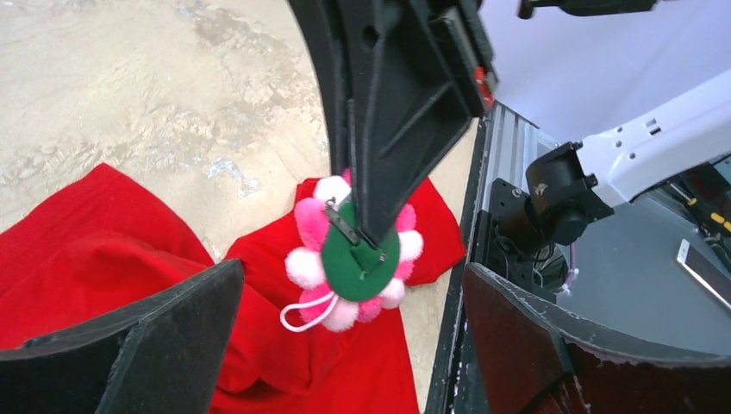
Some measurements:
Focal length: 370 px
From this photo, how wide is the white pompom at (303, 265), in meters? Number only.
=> 0.013
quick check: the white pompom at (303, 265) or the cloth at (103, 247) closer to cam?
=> white pompom
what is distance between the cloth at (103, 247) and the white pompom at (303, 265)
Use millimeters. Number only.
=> 197
